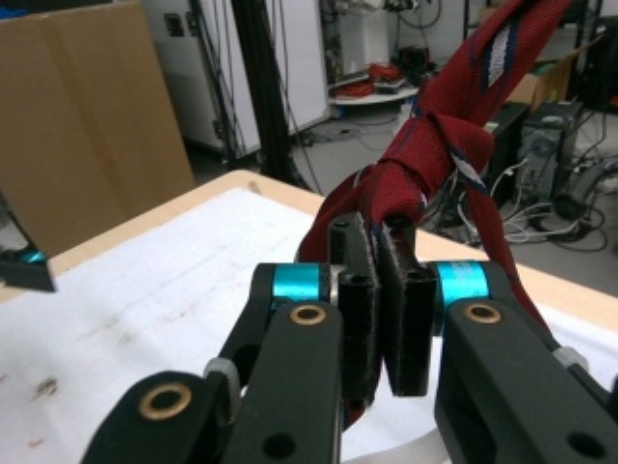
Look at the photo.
Quick one: depth of point <2, 41>?
4.7 feet
Quick one: depth of point <617, 116>?
7.4 feet
Quick one: depth of point <279, 292>?
0.3 feet
Quick one: depth of point <319, 105>?
8.2 feet
